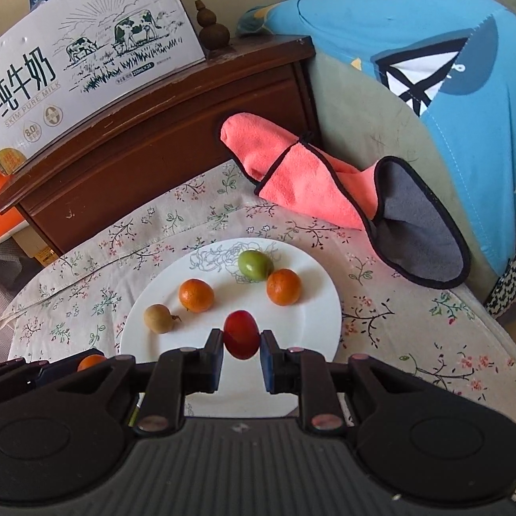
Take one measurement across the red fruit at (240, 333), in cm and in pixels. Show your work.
Real size ≈ 2.4 cm
Endpoints: (240, 310), (242, 359)
Size in pixels = sqrt((242 - 240)^2 + (359 - 310)^2) = 49 px
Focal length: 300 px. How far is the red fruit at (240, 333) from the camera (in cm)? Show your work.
Distance = focal length * real size / size in pixels = 300 * 2.4 / 49 = 14.7 cm
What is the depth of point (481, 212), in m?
0.168
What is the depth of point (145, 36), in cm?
28.6
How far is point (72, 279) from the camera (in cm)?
39.1
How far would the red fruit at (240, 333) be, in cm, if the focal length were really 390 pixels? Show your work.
Distance = focal length * real size / size in pixels = 390 * 2.4 / 49 = 19.1 cm
